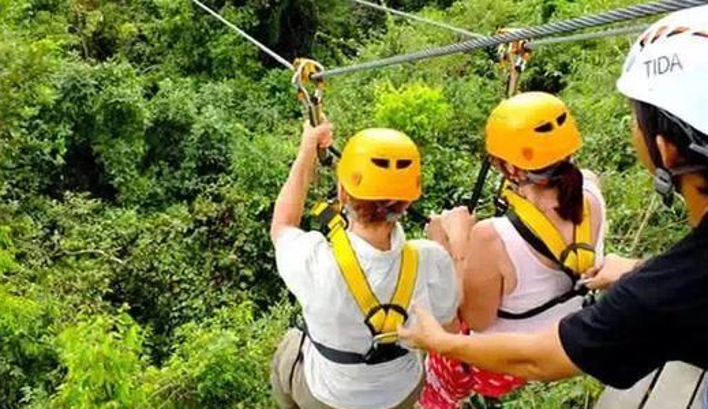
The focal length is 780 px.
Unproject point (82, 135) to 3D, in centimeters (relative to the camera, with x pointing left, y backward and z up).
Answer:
(280, -795, 71)

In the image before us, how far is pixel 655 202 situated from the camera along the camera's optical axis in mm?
4007

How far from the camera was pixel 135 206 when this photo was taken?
750 centimetres

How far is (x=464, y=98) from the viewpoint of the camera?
6.94 meters

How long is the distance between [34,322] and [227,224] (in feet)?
8.07

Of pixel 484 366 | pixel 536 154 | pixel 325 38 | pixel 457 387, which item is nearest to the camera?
pixel 484 366

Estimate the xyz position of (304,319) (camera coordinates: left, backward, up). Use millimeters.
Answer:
(159, -2522, -372)

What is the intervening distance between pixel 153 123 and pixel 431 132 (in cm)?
344

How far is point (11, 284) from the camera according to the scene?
477 cm

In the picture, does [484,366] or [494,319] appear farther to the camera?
[494,319]

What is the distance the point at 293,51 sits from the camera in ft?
37.9

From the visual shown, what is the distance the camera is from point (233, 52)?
10133 mm

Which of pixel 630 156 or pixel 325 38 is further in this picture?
pixel 325 38

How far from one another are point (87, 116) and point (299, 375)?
5.98m

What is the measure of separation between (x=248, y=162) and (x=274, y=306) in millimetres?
1921

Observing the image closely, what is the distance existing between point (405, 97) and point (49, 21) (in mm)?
5458

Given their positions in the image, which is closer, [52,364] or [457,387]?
[457,387]

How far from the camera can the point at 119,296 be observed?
613 centimetres

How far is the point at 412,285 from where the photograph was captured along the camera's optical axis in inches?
90.1

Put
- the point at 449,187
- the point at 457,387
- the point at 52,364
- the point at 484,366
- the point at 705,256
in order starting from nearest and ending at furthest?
the point at 705,256, the point at 484,366, the point at 457,387, the point at 52,364, the point at 449,187

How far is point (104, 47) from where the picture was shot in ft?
35.8

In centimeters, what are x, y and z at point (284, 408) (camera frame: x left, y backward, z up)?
(26, -295, -77)

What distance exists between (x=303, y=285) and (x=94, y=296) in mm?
3799
